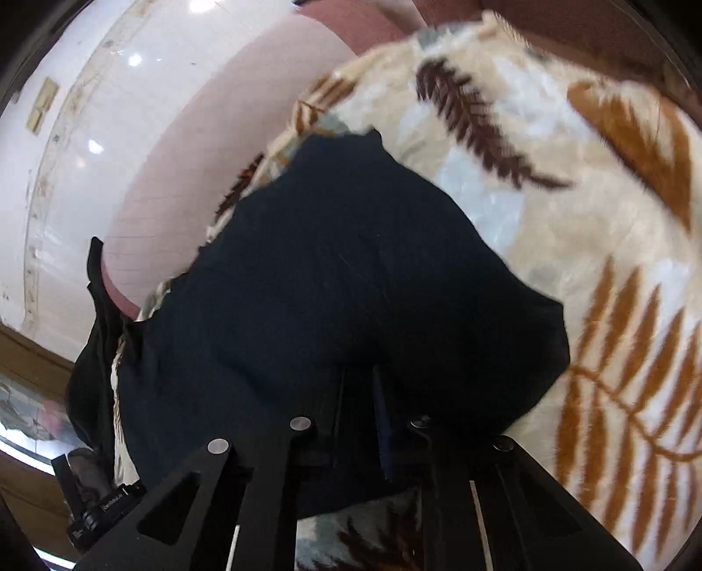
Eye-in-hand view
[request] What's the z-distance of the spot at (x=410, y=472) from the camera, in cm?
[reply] Approx. 6.0 centimeters.
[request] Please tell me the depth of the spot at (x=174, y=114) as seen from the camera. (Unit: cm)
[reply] Approx. 27.3 centimeters.
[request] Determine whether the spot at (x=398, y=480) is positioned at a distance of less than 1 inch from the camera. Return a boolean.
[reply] False
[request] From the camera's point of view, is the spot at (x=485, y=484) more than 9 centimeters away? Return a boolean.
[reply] False
